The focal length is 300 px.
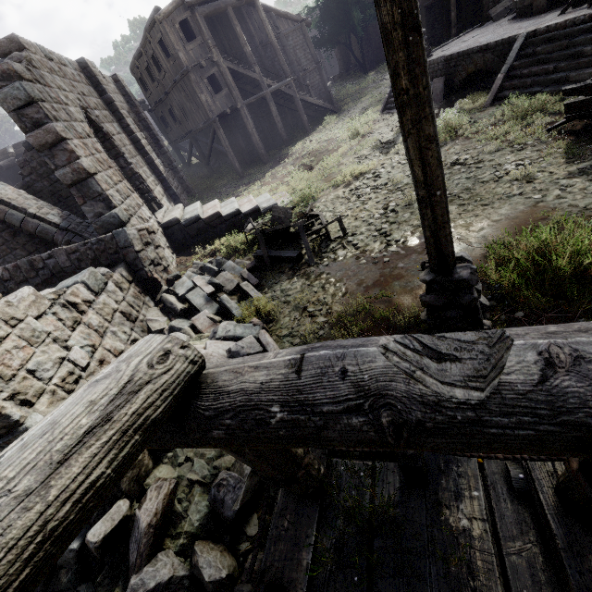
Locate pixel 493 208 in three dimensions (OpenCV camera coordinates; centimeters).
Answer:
(411, -182, 616)

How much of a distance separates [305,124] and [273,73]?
156 inches

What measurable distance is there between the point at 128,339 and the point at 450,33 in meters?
39.5

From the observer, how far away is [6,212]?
13742mm

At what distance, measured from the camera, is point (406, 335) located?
1.44 metres

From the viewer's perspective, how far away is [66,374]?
3.85 m

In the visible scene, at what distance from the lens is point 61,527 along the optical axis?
0.96 m

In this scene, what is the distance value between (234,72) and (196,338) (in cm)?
2169

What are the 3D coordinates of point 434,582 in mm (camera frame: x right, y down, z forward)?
(1131, 2341, 2420)

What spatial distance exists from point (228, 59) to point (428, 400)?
78.8ft

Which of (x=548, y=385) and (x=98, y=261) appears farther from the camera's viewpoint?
(x=98, y=261)

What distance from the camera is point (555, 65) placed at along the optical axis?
9047mm

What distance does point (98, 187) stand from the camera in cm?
824

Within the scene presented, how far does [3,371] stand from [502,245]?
23.6 ft

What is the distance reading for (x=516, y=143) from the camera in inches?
305

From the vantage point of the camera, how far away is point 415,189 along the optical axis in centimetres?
301

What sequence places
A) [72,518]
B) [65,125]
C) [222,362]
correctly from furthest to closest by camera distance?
[65,125] → [222,362] → [72,518]

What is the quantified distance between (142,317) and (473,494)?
266 inches

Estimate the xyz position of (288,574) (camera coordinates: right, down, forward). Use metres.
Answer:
(-0.07, 2.54, 2.70)

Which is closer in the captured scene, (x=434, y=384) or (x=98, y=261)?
(x=434, y=384)

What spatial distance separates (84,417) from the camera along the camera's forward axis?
3.75ft

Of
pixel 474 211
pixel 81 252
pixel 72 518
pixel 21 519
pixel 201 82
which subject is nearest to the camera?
pixel 21 519
